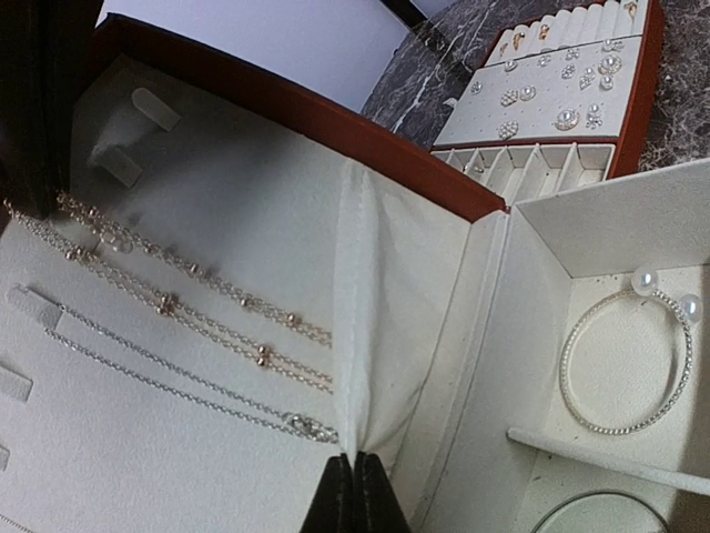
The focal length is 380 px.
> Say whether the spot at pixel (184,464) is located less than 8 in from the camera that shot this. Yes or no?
Yes
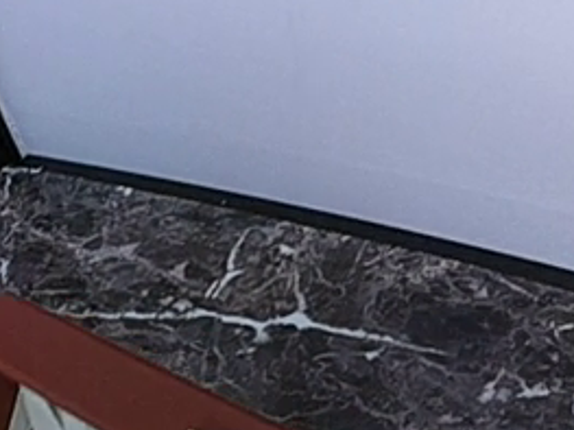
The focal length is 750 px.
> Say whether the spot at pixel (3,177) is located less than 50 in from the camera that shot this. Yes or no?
Yes
